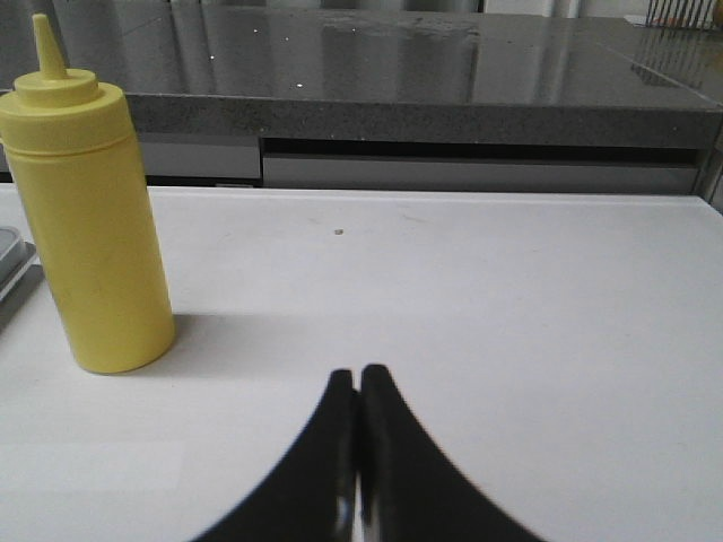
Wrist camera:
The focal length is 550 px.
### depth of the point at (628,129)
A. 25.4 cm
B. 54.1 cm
B

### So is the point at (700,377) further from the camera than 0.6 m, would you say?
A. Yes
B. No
B

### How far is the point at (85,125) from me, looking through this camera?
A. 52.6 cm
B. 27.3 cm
B

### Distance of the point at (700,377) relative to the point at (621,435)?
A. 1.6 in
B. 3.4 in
B

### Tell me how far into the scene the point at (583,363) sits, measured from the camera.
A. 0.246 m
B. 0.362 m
B

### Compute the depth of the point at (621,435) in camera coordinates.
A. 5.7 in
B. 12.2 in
B

